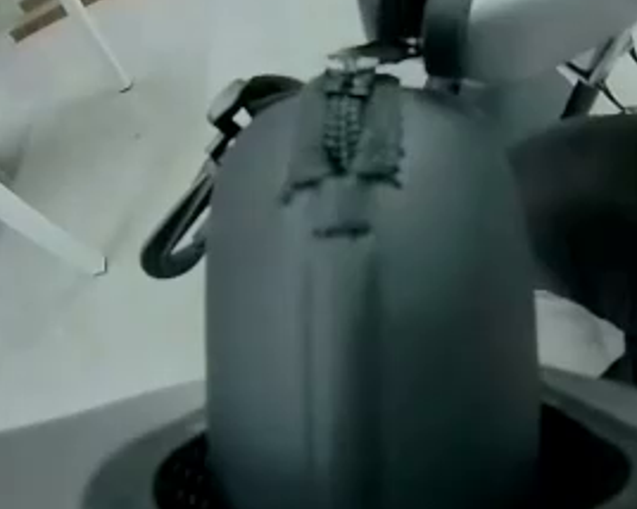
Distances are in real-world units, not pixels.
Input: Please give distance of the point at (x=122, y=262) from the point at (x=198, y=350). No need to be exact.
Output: Taking depth into account, the point at (x=122, y=262) and the point at (x=198, y=350) are 39 cm apart.
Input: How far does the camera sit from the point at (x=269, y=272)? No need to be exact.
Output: The point at (x=269, y=272) is at a depth of 7 cm.
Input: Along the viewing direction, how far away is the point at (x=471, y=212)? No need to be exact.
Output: The point at (x=471, y=212) is at a depth of 7 cm.
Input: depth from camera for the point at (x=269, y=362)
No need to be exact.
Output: The point at (x=269, y=362) is at a depth of 7 cm.
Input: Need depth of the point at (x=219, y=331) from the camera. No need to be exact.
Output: The estimated depth of the point at (x=219, y=331) from the camera is 8 cm.
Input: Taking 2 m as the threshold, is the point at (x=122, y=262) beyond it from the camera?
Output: No.
